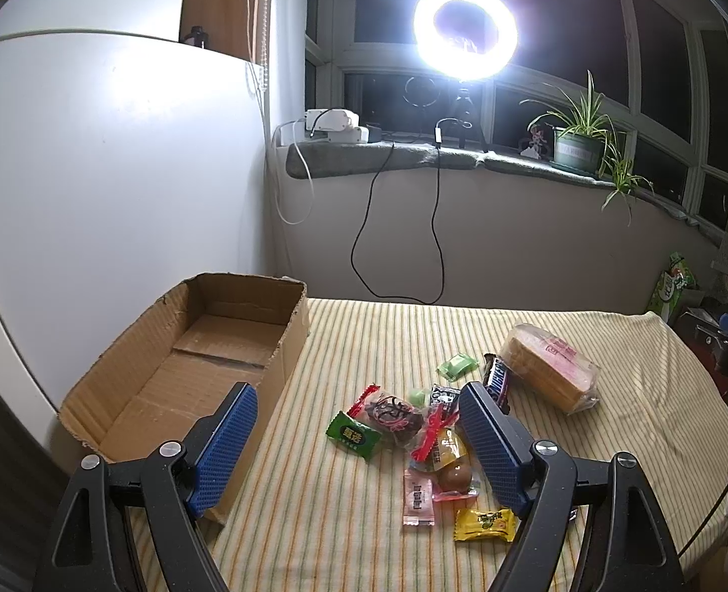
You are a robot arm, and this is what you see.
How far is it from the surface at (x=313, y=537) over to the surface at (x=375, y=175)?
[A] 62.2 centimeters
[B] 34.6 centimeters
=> A
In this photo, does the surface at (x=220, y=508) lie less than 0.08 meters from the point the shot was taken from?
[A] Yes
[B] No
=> B
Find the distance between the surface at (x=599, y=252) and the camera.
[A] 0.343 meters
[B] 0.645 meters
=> B
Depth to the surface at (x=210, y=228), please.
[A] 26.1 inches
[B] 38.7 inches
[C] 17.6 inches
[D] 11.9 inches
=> C
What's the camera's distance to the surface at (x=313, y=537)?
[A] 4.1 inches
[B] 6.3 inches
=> B
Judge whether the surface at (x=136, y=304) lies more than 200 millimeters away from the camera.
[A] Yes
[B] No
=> A
